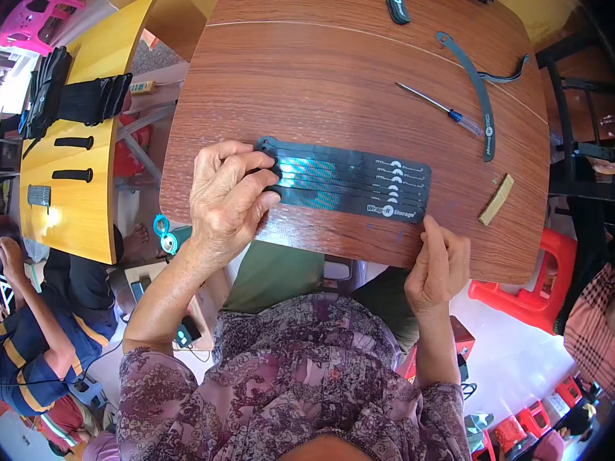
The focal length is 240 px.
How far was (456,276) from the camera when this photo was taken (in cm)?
21.2

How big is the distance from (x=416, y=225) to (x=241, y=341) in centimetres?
29.5

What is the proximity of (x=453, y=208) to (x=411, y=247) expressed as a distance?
0.075m

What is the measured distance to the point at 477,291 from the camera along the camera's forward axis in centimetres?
76.7

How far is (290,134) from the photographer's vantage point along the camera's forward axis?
25.0 centimetres

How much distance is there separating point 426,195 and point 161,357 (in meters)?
0.370

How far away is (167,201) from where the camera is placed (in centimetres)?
26.3

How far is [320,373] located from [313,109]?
0.296 m

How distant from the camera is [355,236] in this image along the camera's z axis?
10.40 inches

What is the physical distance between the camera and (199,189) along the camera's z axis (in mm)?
193

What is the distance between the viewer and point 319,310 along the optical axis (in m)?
0.339

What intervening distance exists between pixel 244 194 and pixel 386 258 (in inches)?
6.84

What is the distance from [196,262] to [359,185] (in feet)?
0.617

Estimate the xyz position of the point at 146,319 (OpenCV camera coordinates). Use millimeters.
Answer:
(-204, 115, 236)

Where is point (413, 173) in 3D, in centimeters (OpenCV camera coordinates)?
(12.1, -6.4, 24.3)

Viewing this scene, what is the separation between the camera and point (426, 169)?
241mm

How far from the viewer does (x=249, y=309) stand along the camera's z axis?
1.190ft

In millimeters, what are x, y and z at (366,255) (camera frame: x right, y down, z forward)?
(69, 28, 268)
